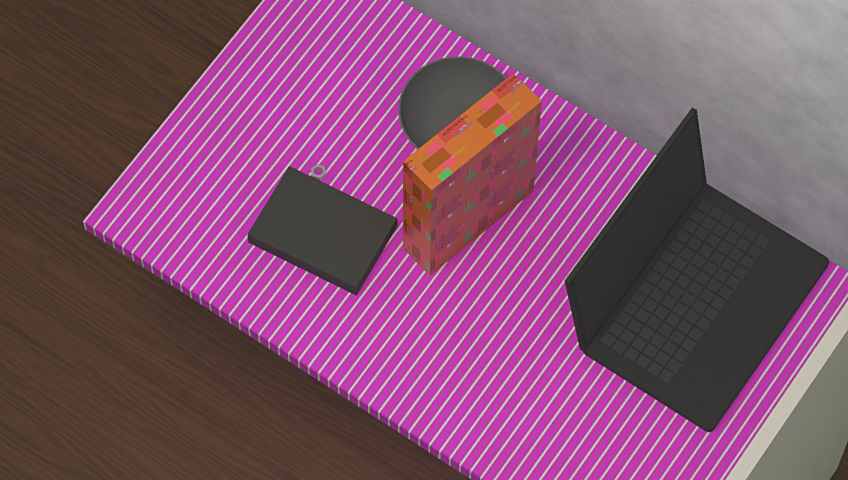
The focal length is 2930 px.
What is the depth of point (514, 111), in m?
3.885
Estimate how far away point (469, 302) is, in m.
4.076
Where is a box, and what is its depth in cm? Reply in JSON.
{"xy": [322, 230], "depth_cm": 408.7}
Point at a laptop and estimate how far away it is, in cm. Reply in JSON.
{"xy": [687, 286], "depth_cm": 407.5}
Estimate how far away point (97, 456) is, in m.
4.718
